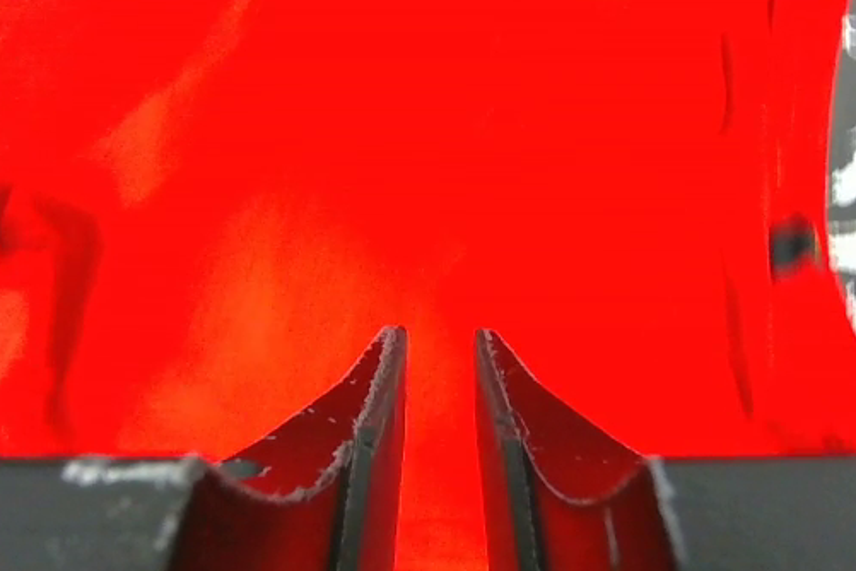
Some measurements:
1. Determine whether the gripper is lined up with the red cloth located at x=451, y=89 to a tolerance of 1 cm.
Nope
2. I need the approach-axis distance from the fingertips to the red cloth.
6 cm
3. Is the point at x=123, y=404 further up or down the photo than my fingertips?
Down
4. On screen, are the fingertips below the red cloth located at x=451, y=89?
Yep
